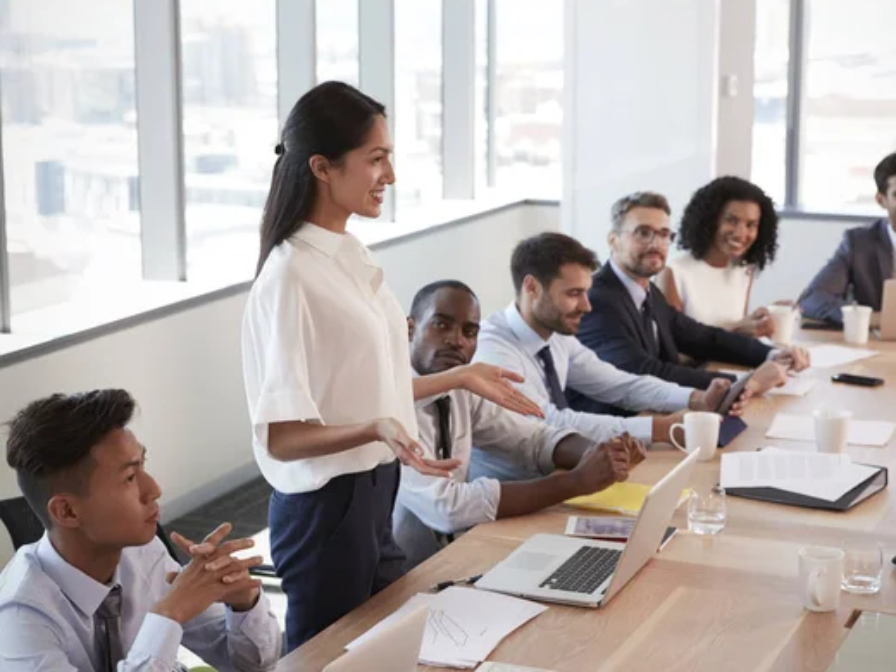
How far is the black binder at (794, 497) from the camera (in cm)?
325.6
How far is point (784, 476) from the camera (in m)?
3.408
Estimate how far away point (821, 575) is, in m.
2.568
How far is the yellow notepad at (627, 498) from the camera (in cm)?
323.0
